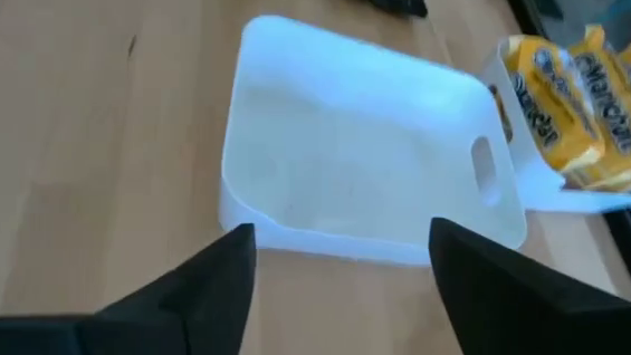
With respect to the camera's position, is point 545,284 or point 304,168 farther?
point 304,168

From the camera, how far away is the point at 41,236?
201 mm

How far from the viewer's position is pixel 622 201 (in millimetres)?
344

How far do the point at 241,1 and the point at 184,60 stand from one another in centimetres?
9.6

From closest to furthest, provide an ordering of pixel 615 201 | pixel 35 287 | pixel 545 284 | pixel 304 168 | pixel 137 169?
pixel 545 284 → pixel 35 287 → pixel 137 169 → pixel 304 168 → pixel 615 201

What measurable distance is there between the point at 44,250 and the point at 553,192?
0.37 meters

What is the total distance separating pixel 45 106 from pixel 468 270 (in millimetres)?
271

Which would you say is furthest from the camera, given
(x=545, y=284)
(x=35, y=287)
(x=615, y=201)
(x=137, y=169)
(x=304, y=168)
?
(x=615, y=201)

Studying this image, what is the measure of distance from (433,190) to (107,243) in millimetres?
254

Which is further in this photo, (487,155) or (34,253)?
(487,155)

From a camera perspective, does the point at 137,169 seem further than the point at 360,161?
No

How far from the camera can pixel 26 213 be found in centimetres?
20.4

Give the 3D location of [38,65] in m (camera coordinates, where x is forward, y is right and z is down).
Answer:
(0.245, -0.193, -0.078)

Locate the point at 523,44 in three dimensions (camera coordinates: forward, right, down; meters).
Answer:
(0.296, 0.165, -0.106)

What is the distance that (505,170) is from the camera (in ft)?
0.87

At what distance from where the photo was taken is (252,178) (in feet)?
0.87

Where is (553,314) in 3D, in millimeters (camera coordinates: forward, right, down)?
(60, 39, 22)

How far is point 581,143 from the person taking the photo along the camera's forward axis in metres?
0.26

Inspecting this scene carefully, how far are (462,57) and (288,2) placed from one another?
213 millimetres

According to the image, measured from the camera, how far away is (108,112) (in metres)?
0.25

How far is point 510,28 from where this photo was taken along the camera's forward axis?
50.5cm

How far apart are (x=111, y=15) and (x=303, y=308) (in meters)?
0.27

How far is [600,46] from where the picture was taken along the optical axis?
0.32 m
